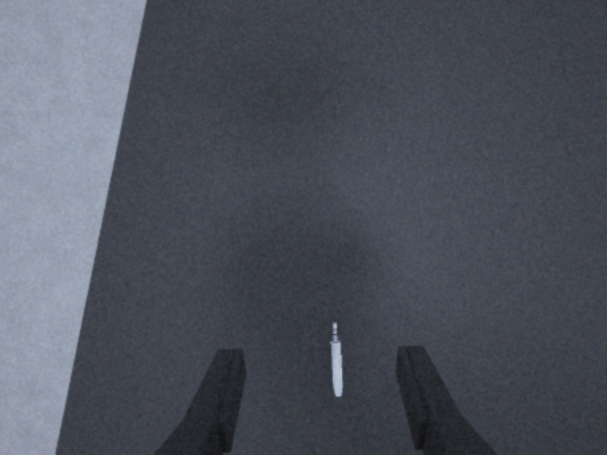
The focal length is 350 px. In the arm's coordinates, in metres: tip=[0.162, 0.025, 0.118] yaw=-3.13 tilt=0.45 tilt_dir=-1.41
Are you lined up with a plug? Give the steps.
Plug: at (336, 362)
Going straight down, the gripper lands at: (334, 269)
Error right in the image: about -0.001 m
Error up in the image: about -0.065 m
Image right, in the arm's axes = (cos(yaw), sin(yaw)) = (cos(-3.13), sin(-3.13)) = (-1.000, -0.012)
Image up, in the arm's axes = (-sin(yaw), cos(yaw)) = (0.012, -1.000)
Move = error right * image right + error up * image up = -0.001 * (-1.000, -0.012) + (-0.065) * (0.012, -1.000) = (0.000, 0.065) m
New position = tip + move = (0.162, 0.025) + (0.000, 0.065) = (0.162, 0.090) m
Distance to move = sqrt(0.000^2 + 0.065^2) = 0.065 m
Lined up (within 0.02 m)? 0.065 >= 0.02, so no
